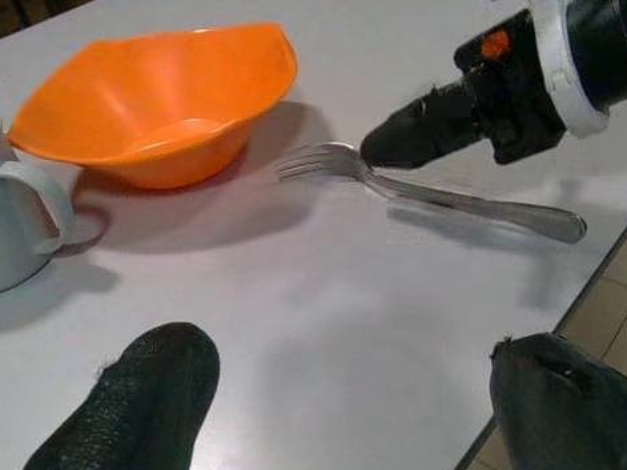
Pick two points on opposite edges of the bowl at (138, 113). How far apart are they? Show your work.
Physical size: about 16.4 cm
Edges: (11, 126), (281, 99)
Apparent size = sqrt((281 - 11)^2 + (126 - 99)^2) = 271 px
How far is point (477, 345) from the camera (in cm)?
24.6
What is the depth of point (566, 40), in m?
0.200
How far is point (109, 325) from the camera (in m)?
0.280
